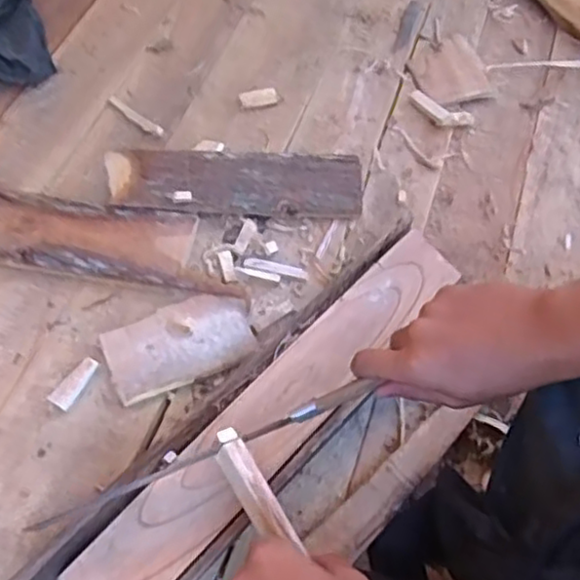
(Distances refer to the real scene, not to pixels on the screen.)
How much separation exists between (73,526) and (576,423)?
0.34 m

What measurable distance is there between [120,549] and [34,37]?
56.1 cm

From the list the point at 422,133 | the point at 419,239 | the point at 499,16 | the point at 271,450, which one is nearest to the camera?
the point at 271,450

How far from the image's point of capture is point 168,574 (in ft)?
1.57

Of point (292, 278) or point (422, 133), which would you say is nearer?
point (292, 278)

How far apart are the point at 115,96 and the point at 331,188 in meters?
0.29

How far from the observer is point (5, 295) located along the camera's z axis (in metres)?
0.65

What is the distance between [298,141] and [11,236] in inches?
12.16

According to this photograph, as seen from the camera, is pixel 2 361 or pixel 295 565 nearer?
pixel 295 565

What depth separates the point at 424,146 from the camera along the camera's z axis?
0.74 metres

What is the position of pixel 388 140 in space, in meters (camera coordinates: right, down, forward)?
(0.108, -0.163, 0.748)

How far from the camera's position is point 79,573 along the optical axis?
0.47 meters

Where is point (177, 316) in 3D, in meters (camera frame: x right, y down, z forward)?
(-0.099, 0.023, 0.616)

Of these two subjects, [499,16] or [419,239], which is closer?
[419,239]

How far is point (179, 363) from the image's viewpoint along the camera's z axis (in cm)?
59.7

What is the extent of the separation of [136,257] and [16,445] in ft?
0.63

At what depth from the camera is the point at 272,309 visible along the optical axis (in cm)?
62.9

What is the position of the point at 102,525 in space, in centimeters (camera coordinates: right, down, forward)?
(-13.1, 16.5, 49.1)

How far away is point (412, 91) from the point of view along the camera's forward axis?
773 millimetres

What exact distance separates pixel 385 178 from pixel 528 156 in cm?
16.1

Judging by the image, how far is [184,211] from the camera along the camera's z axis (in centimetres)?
67.0

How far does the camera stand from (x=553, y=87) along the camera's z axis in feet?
2.57

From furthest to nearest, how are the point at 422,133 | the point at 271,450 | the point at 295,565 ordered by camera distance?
1. the point at 422,133
2. the point at 271,450
3. the point at 295,565
